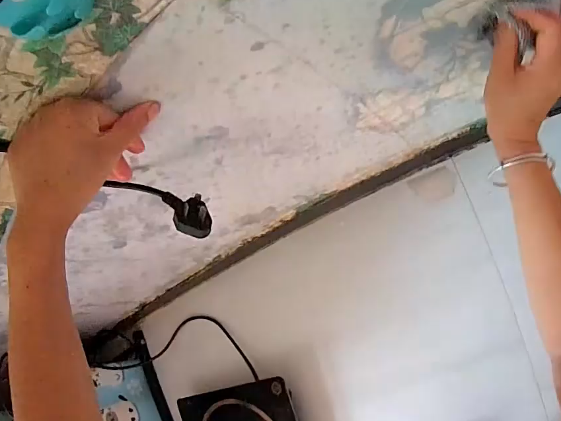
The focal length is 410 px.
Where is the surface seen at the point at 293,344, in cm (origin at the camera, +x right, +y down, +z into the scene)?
(2.0, 23.4, 69.1)

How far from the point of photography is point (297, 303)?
2.283 feet

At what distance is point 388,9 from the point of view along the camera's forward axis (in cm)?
27.6

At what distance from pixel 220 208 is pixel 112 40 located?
0.319m

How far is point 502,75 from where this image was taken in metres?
0.297

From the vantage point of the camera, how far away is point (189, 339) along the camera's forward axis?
85.9cm

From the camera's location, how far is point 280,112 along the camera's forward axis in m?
0.382

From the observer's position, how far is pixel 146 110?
29.5 centimetres

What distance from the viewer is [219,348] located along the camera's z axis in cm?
83.4

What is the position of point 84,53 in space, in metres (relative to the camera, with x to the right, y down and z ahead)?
(-0.130, -0.107, 0.230)

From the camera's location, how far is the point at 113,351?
908mm

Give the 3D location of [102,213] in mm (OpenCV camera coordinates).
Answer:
(-199, -7, 426)

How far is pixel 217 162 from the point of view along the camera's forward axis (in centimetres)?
42.4
